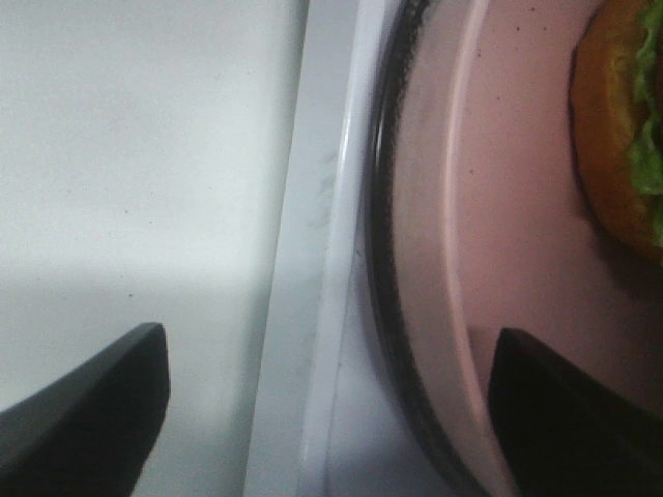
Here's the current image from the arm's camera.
1. How much should the end effector move right or left, up or down, and forward or back to get to the burger, in centimetres? Roughly is fine. Use signs: + is right and down and forward.
8, -6, 5
